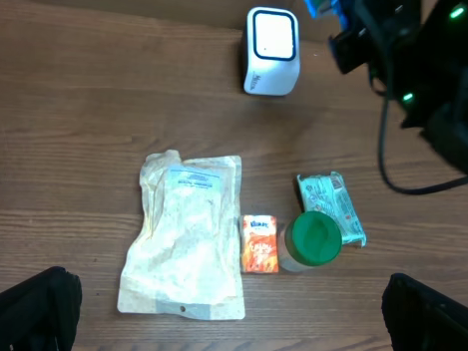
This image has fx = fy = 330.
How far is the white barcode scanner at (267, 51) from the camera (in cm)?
55.2
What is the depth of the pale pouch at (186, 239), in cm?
44.4
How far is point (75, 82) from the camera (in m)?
0.511
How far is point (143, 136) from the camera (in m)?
0.497
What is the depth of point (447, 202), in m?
0.560
